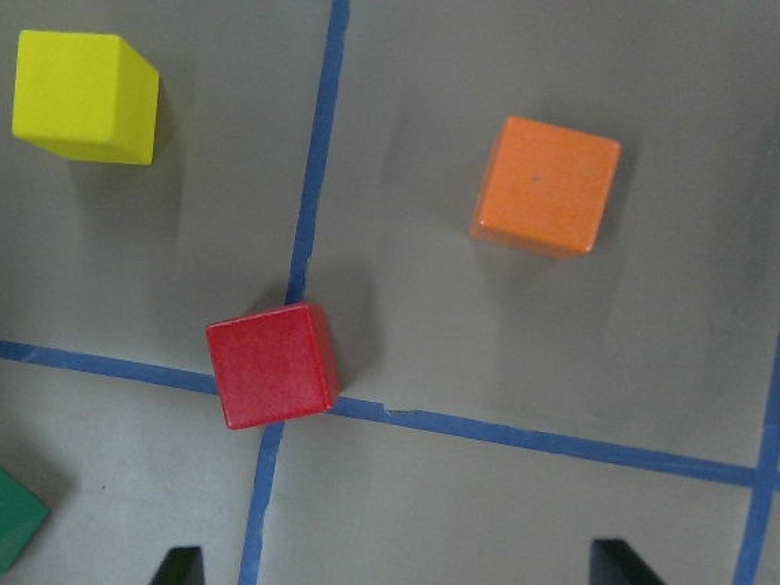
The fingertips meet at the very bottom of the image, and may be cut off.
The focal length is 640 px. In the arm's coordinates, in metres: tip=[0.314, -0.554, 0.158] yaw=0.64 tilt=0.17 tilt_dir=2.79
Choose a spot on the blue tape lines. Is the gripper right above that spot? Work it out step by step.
Blue tape lines: pixel (452, 425)
Where the gripper would land: (400, 450)
Offset right in the picture ≈ 0.026 m
Offset up in the picture ≈ 0.012 m
Picture right, in the arm's axes = (cos(yaw), sin(yaw)) = (cos(0.64), sin(0.64)) = (0.802, 0.597)
Picture up, in the arm's axes = (-sin(yaw), cos(yaw)) = (-0.597, 0.802)
Move = offset right * picture right + offset up * picture up = 0.026 * (0.802, 0.597) + 0.012 * (-0.597, 0.802) = (0.014, 0.025) m
Goal = tip + move = (0.314, -0.554) + (0.014, 0.025) = (0.328, -0.529) m
Length of the move = sqrt(0.014^2 + 0.025^2) = 0.029 m
Lined up (within 0.02 m)? 0.029 >= 0.02, so no
